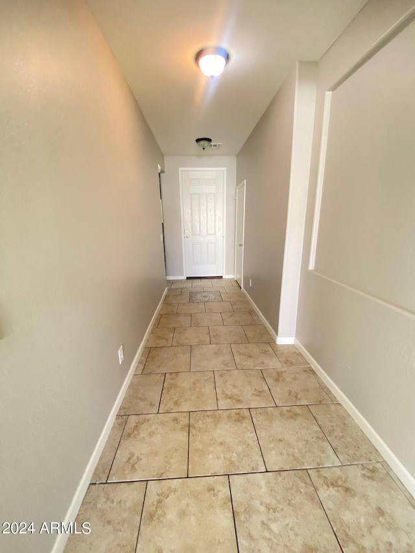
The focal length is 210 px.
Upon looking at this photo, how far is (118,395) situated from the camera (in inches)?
61.1

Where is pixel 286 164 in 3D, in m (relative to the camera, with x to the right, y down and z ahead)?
(0.75, -1.06, 2.00)

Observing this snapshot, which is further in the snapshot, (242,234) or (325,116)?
(242,234)

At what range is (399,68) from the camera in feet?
3.59

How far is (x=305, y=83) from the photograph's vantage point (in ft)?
5.74

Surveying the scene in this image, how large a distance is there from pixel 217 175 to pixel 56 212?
13.0 feet

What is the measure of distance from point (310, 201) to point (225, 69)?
1313mm

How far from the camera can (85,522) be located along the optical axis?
0.96m

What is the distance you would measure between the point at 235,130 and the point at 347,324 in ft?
9.47

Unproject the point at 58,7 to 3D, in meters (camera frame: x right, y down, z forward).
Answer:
(-0.68, -1.22, 0.97)

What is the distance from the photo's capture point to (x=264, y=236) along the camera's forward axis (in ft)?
8.77

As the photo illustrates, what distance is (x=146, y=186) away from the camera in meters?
2.63

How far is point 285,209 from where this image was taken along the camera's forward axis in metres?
2.05

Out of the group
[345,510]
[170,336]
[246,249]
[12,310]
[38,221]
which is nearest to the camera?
[12,310]

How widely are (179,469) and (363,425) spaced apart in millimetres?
1173

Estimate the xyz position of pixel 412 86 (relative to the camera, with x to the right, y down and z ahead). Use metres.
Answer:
(1.00, -0.93, 1.04)

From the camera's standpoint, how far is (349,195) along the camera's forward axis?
146cm

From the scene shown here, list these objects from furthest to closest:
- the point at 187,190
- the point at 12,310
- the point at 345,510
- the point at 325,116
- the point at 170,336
the point at 187,190, the point at 170,336, the point at 325,116, the point at 345,510, the point at 12,310

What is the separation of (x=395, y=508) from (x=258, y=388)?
2.90ft

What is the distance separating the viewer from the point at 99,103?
1.37 m

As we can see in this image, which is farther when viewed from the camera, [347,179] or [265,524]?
[347,179]

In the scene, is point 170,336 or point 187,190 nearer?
point 170,336

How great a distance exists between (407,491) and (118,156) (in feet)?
8.96
